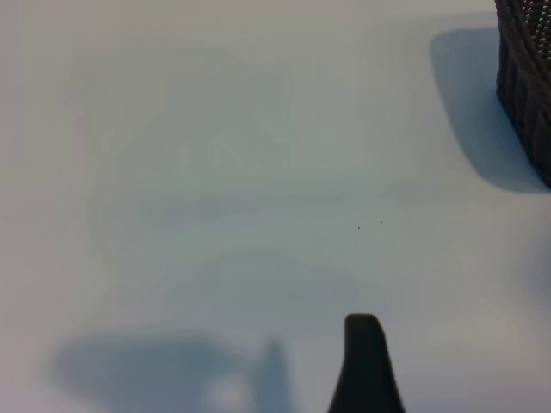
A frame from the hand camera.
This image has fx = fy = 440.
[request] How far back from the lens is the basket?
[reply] Approximately 30.5 cm.
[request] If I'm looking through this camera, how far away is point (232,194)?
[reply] Approximately 33.6 cm.
